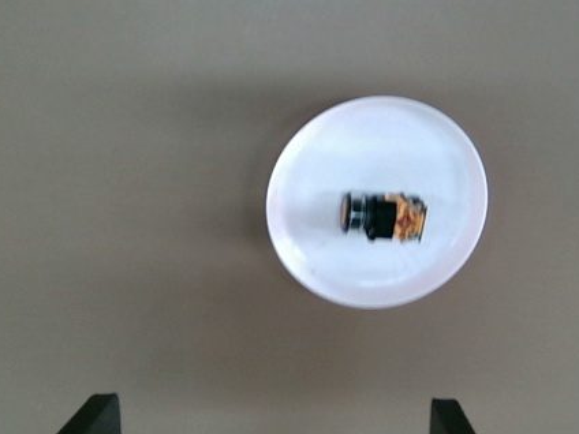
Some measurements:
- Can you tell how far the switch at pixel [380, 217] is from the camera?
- 42.9cm.
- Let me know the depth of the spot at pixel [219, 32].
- 41.1cm.
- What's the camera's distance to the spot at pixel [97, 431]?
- 13.7cm.
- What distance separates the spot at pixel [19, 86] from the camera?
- 42.8cm.
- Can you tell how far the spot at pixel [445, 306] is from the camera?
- 49.2cm.
